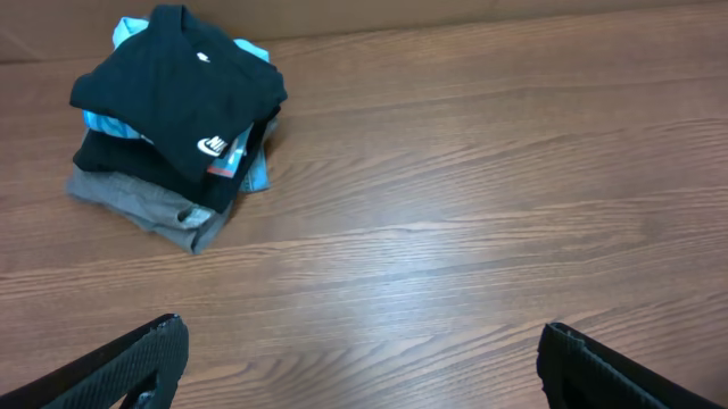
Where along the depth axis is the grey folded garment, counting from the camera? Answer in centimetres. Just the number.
47.9
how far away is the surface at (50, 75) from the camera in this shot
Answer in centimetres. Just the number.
62.8
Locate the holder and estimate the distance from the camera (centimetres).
Not in the image
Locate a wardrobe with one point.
No wardrobe visible
